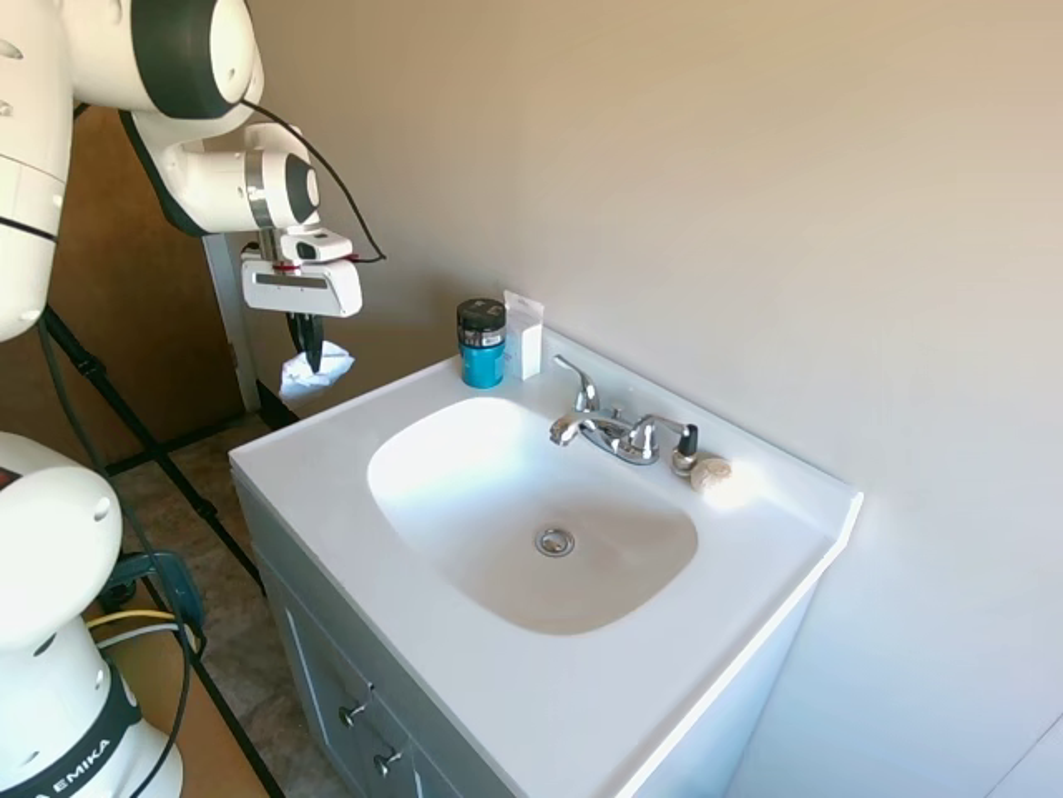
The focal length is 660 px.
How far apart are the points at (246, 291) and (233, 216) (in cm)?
21.2
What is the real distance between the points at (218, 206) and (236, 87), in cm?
23.4
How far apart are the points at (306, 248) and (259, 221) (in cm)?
8.5
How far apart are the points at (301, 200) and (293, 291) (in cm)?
17.6
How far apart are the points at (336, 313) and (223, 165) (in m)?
0.229
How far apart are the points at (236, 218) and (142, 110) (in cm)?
19.5
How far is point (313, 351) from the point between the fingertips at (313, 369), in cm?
3.7
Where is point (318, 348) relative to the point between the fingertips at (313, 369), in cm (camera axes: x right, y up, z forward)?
1.3, 3.1, -1.8
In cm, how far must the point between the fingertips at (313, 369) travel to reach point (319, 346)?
4.1
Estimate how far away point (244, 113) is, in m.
0.611
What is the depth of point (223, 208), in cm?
77.8
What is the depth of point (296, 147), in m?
0.850
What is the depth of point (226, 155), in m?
0.782
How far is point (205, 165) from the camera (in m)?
0.769
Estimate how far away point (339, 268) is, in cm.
89.5
